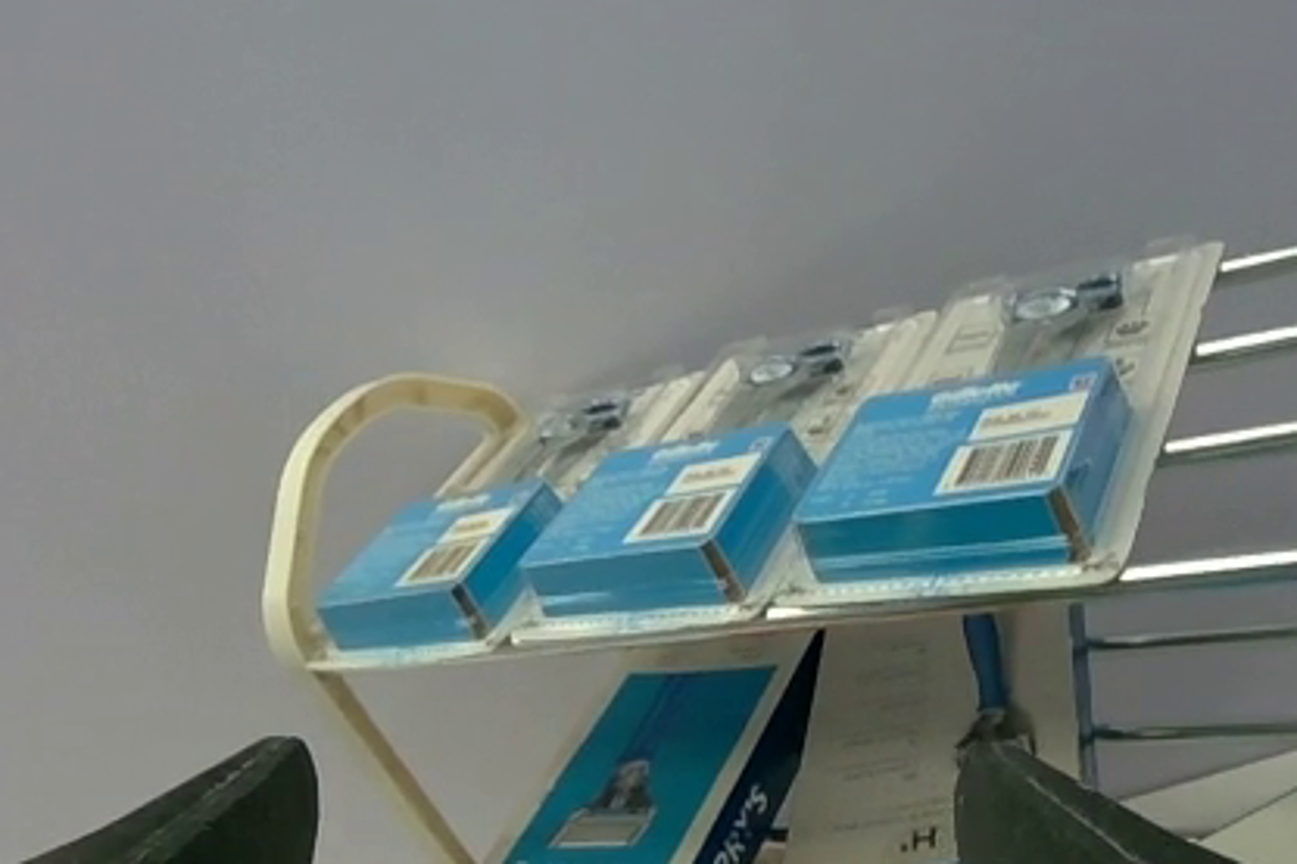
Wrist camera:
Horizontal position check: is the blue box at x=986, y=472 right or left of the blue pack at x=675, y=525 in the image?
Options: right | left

right

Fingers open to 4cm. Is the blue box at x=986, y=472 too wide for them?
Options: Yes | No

Yes

